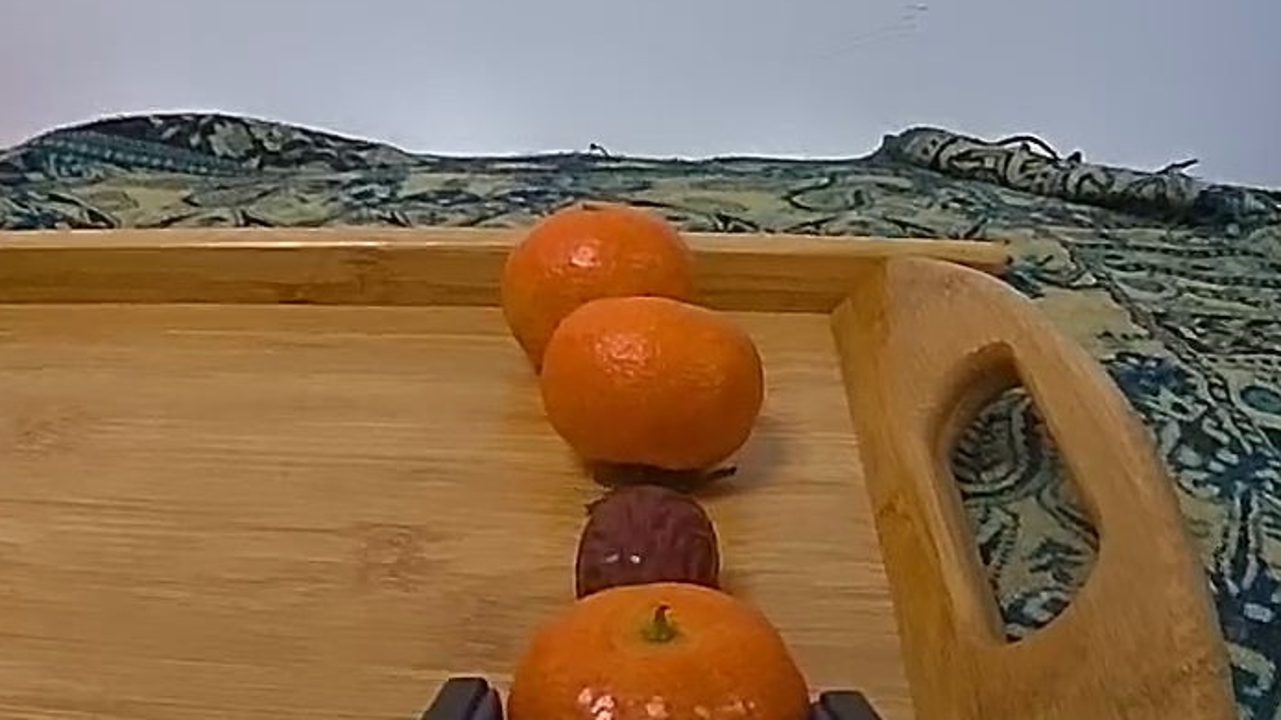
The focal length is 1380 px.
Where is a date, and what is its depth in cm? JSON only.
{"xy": [646, 545], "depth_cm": 19.9}
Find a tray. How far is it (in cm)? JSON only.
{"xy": [203, 536], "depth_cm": 23.5}
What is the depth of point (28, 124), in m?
0.711
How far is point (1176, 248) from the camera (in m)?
0.469
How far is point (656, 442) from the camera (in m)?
0.241
